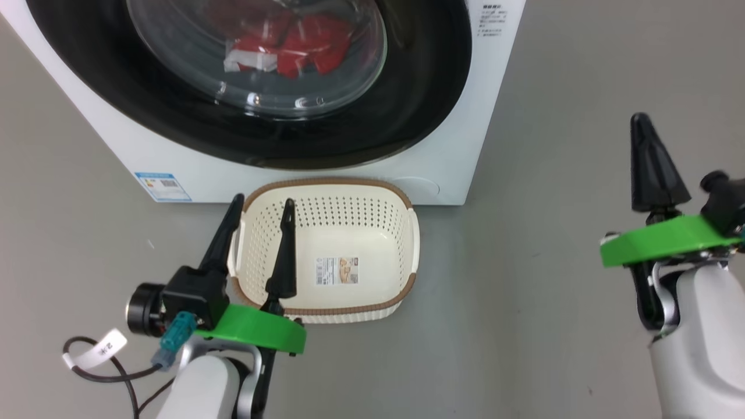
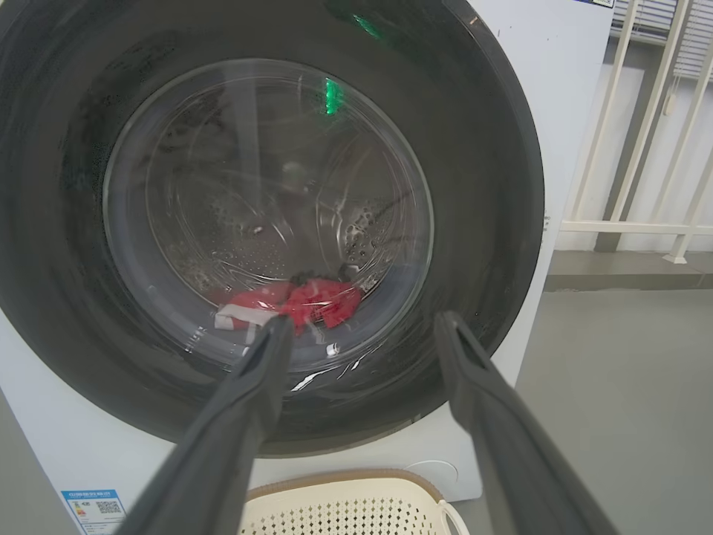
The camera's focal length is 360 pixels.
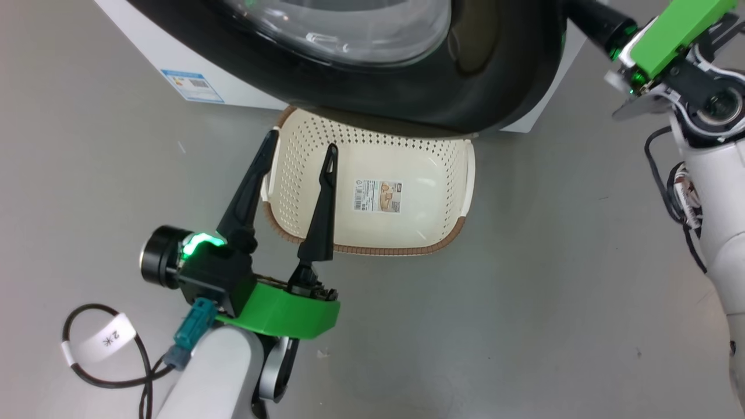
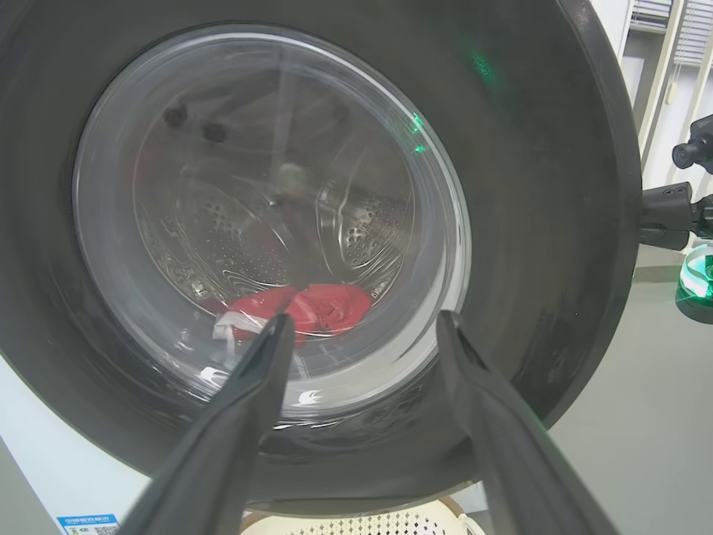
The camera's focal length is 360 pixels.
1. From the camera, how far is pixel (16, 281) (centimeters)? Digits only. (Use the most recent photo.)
28.6
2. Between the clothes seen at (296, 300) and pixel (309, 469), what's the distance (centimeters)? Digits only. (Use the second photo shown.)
23.2
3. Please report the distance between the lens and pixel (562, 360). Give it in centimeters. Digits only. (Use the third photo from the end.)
96.1
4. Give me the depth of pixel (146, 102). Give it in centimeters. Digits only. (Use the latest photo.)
28.7
